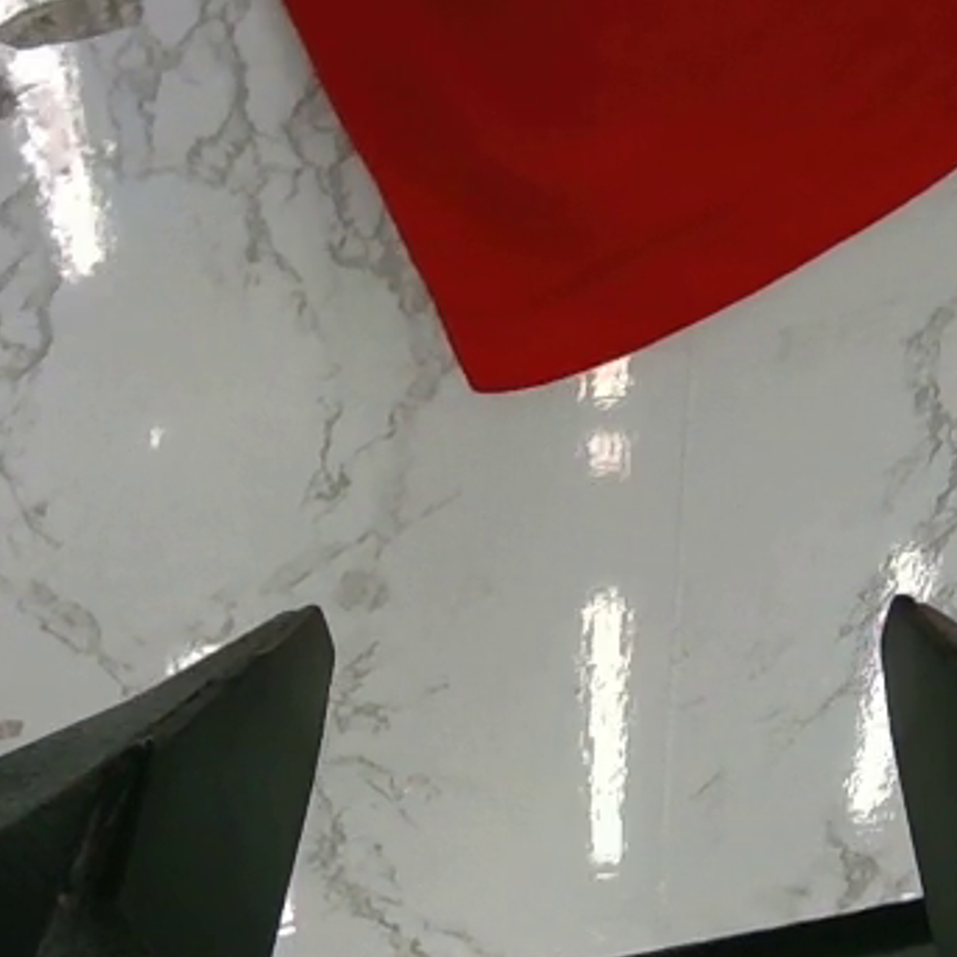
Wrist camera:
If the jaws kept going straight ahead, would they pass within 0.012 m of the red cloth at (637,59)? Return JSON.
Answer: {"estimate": false}
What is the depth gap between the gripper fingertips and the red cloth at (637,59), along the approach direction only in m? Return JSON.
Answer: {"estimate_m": 0.110}
